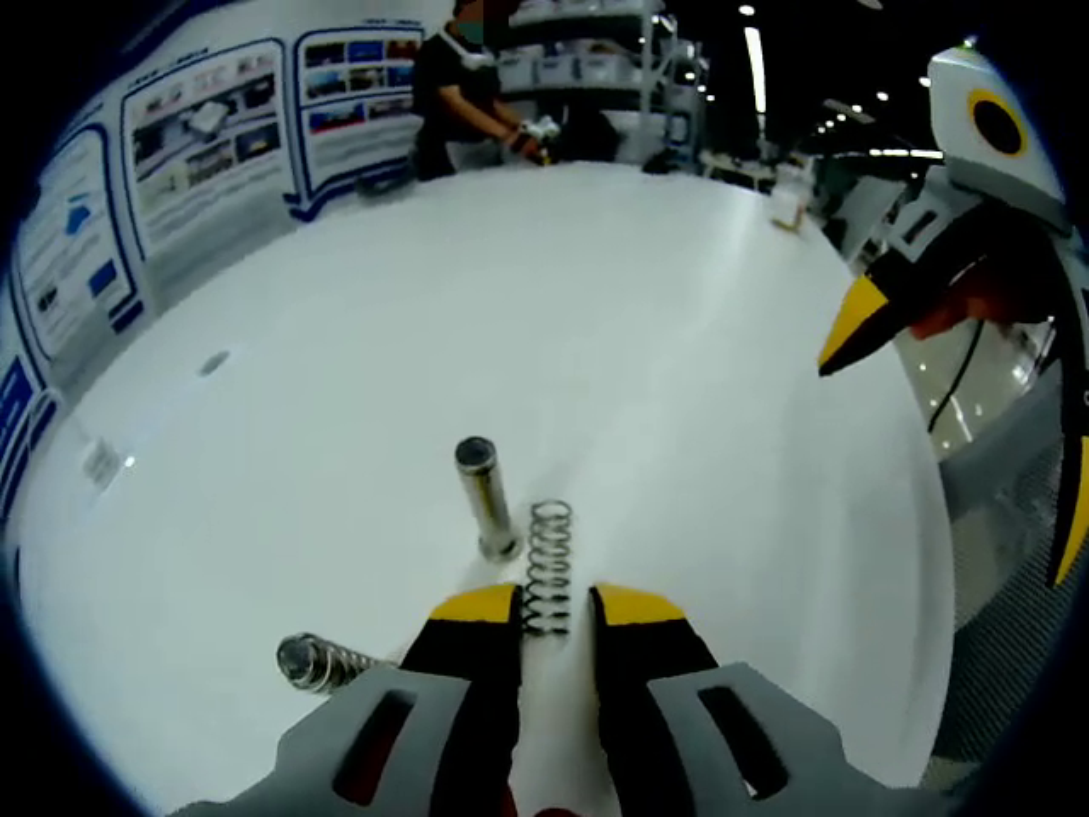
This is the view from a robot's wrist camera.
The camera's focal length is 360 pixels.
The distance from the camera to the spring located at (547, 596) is 0.117 m.
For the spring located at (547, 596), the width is 0.016 m.
